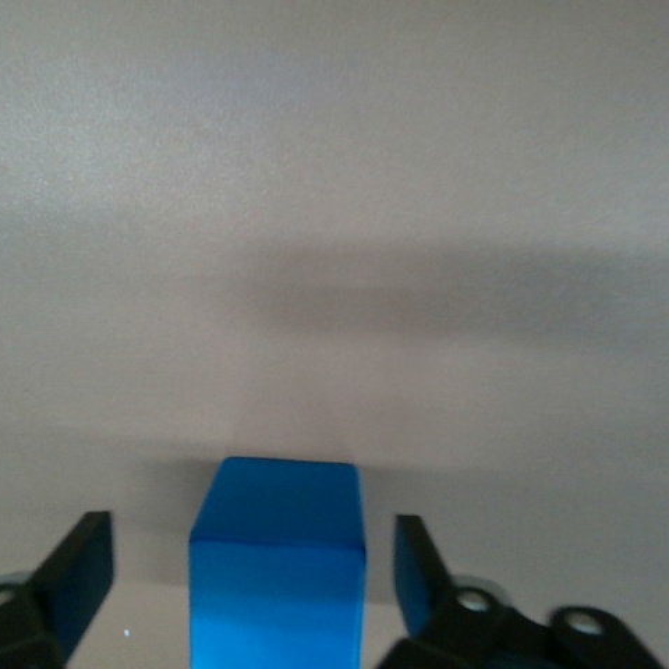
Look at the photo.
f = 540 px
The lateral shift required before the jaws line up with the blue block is 0.6 cm to the right.
